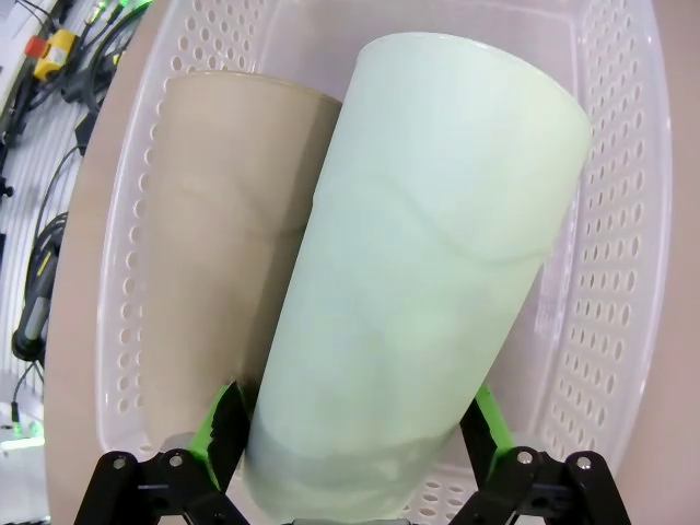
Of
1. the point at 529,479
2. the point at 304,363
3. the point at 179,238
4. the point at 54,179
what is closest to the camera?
the point at 529,479

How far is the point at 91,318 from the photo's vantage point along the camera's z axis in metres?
0.250

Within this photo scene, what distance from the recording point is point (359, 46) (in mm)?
218

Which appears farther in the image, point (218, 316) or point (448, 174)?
point (218, 316)

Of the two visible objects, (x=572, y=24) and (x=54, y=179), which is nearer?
(x=572, y=24)

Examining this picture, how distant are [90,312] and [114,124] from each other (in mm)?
151

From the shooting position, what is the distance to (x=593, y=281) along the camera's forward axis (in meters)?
0.153

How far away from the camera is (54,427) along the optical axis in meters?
0.256

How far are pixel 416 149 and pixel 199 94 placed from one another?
0.260 feet

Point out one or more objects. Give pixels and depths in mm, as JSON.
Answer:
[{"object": "mint green cup", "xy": [416, 273], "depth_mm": 87}, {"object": "tan cup", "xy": [219, 253], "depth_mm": 123}]

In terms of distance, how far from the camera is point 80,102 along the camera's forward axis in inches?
18.95

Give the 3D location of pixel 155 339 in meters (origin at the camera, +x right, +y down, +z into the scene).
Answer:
(-0.073, 0.024, 0.135)

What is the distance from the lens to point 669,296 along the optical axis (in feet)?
0.530

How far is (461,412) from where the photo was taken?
109 millimetres

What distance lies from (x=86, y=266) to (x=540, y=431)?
0.319 metres

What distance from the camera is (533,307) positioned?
0.181m

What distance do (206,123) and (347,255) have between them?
68 mm

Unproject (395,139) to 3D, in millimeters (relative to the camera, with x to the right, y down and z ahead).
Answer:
(10, -30, 84)
